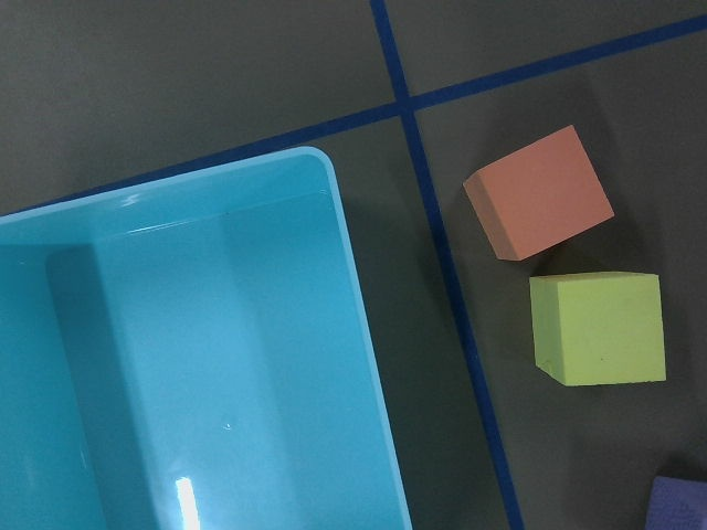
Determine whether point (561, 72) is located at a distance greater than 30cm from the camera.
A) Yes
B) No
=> A)
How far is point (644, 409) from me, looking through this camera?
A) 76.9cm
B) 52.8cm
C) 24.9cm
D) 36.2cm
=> D)
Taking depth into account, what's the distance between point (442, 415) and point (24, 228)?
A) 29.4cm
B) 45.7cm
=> A)
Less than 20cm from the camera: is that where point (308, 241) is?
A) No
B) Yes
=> A)
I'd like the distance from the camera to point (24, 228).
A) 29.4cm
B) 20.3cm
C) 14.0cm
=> A)
